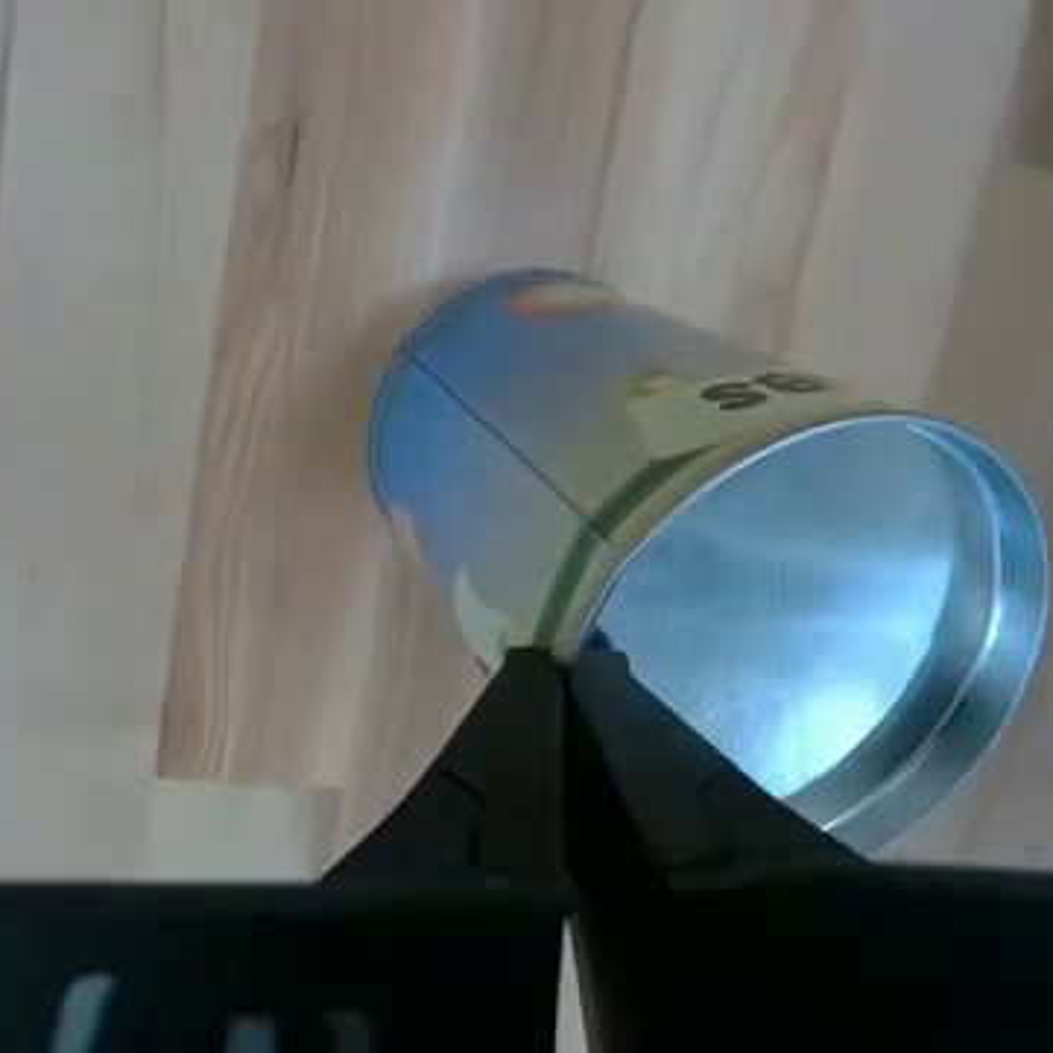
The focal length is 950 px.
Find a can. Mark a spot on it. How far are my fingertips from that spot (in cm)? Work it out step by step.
Where the fingertips would meet: at (543, 695), depth ≈ 10.9 cm
Can: at (650, 492), depth ≈ 11.0 cm
Ahead = object depth - fingertip depth = 11.0 - 10.9 = 0.1 cm
Right of the fingertips ≈ 1.3 cm
Down from the fingertips ≈ -2.3 cm
Distance = √(ahead² + right² + down²) = √(0.1² + 1.3² + (-2.3)²) = 2.6 cm
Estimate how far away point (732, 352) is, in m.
0.140
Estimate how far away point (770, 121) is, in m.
0.211
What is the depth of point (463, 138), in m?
0.195
